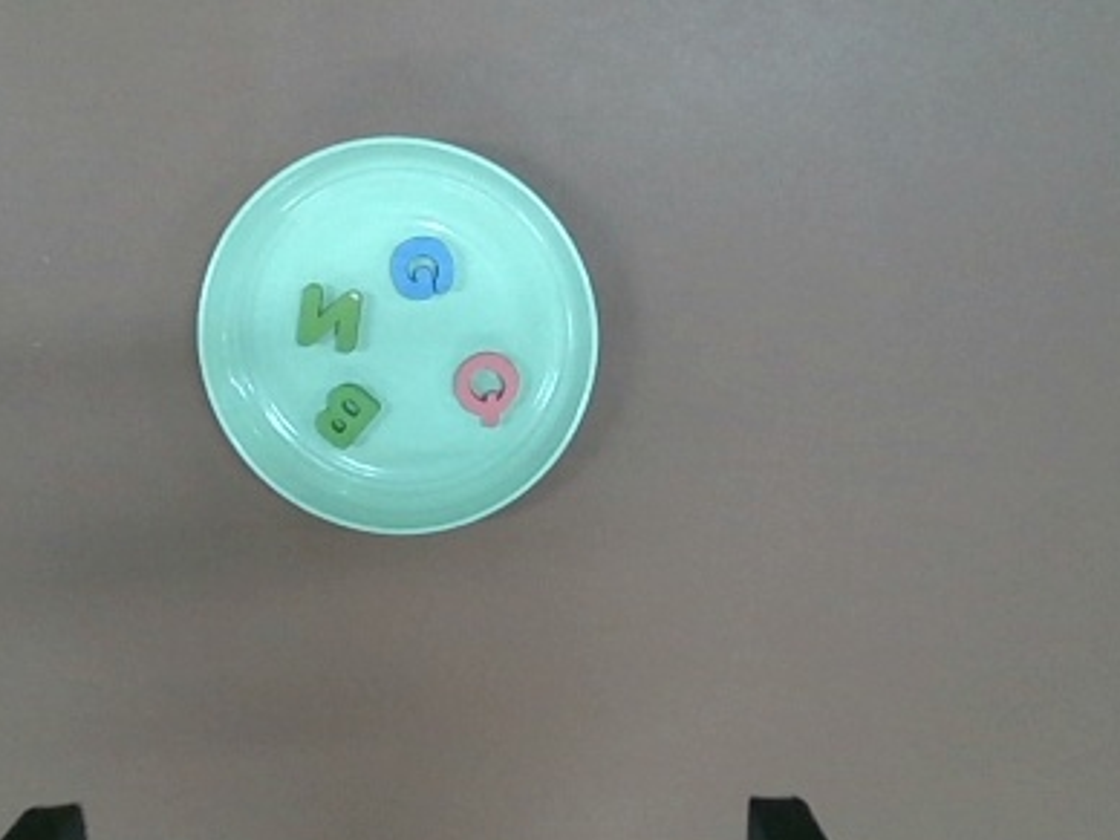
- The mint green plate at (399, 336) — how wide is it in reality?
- around 19.6 cm
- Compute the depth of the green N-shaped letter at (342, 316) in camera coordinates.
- around 57.1 cm
